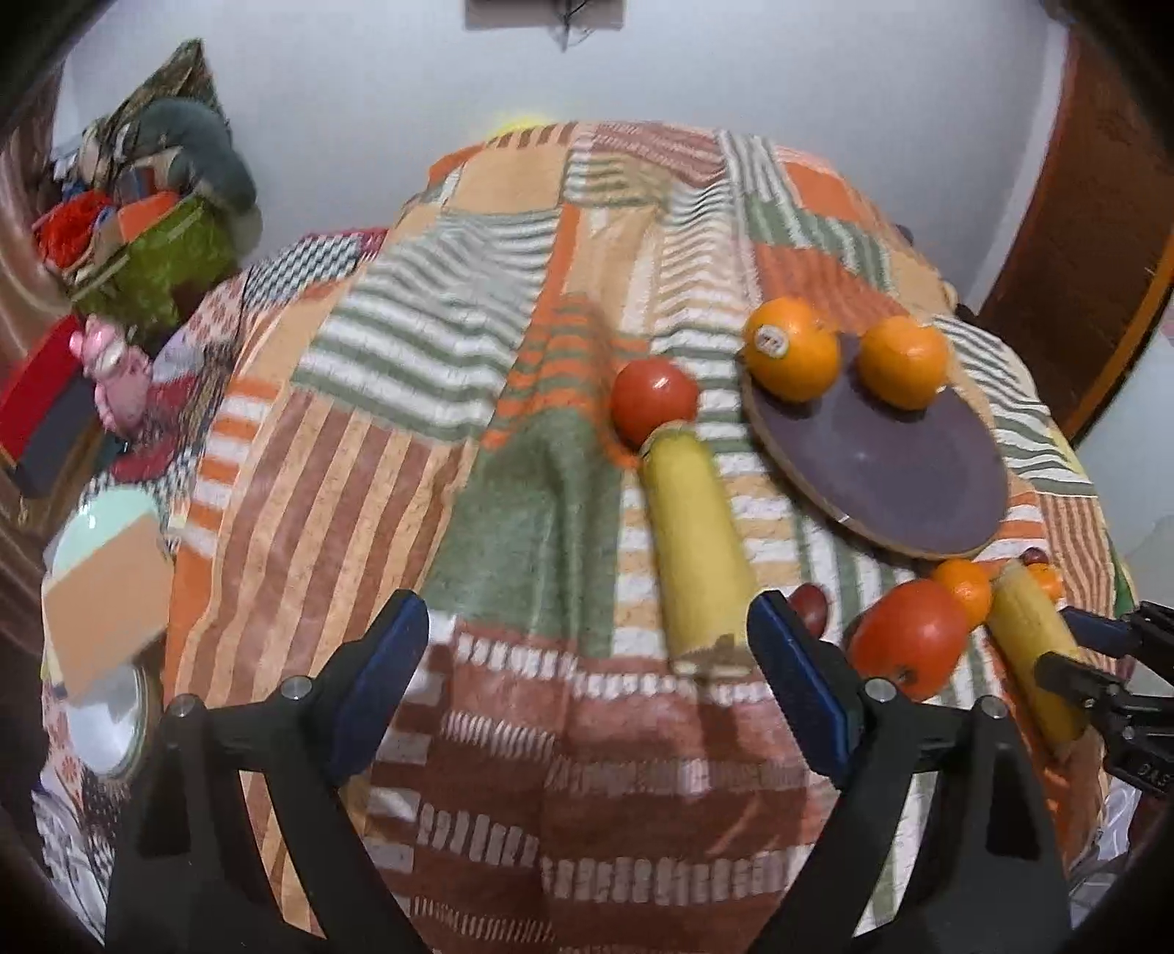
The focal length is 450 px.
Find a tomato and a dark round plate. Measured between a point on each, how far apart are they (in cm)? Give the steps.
Tomato: at (654, 392), depth ≈ 21.8 cm
Dark round plate: at (919, 485), depth ≈ 21.3 cm
Difference across the image ≈ 16.8 cm
Depth difference = 21.8 - 21.3 = 0.5 cm
Total distance = sqrt(difference across the image^2 + depth difference^2) = sqrt(16.8^2 + 0.5^2) = 16.8 cm
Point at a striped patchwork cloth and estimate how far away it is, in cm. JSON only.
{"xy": [409, 425], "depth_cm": 22.5}
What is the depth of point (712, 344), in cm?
27.3
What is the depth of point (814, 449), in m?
0.228
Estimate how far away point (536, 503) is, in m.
0.180
